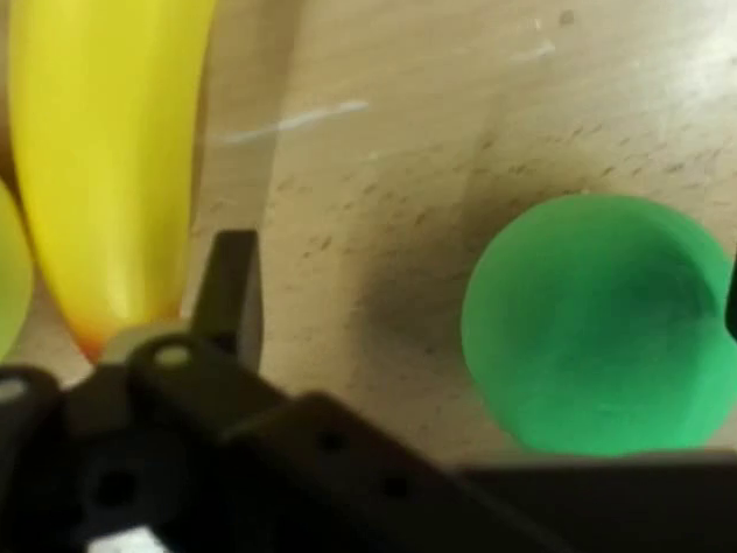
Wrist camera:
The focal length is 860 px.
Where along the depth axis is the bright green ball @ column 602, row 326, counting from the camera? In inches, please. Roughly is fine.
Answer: The bright green ball @ column 602, row 326 has a depth from the camera of 6 inches.
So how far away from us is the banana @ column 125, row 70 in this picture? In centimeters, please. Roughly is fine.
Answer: Along the camera's viewing axis, the banana @ column 125, row 70 is 14 centimeters out.
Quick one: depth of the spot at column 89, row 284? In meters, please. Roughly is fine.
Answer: Looking through the camera, the spot at column 89, row 284 is about 0.16 meters away.
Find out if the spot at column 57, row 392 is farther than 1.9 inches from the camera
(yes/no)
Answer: Yes.
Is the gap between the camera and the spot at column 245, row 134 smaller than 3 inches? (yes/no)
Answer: No.
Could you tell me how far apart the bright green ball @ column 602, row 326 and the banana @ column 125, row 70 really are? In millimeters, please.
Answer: Going straight from the bright green ball @ column 602, row 326 to the banana @ column 125, row 70 covers 97 millimeters.
